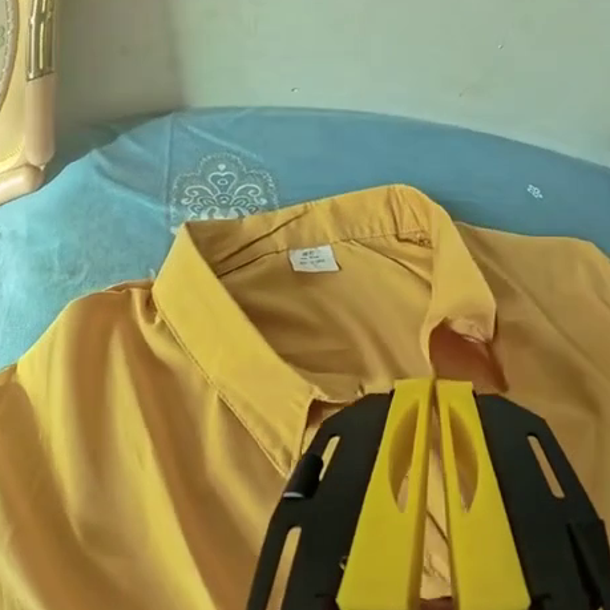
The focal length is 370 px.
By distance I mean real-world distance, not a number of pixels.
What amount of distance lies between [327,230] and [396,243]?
0.059 meters

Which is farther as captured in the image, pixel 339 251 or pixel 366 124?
pixel 366 124

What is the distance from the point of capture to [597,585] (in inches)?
1.54

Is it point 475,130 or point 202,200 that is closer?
point 202,200

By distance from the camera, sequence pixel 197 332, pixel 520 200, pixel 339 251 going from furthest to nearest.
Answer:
1. pixel 520 200
2. pixel 339 251
3. pixel 197 332

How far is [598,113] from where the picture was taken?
0.458 meters

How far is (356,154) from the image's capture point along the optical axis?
0.402 metres

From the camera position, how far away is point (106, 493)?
0.195 metres

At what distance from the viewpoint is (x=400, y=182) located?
381 mm

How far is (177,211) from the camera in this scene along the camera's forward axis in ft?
1.092

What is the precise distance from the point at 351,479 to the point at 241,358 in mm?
153

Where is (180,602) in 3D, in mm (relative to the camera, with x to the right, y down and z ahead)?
(-84, 154, 165)

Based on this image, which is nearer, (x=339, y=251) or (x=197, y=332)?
(x=197, y=332)

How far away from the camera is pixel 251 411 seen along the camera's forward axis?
22.6 centimetres

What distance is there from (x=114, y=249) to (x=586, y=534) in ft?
1.159

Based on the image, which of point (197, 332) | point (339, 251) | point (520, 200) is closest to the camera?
point (197, 332)

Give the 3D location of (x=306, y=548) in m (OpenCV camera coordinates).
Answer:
(-0.003, 0.047, 0.065)

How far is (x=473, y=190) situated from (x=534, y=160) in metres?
0.174

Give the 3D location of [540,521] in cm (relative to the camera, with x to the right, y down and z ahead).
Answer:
(4.6, 4.3, 5.6)

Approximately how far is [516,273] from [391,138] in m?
0.230

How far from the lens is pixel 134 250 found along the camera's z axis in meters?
0.310

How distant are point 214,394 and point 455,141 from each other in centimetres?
42.1

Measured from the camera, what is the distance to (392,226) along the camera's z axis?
1.042ft
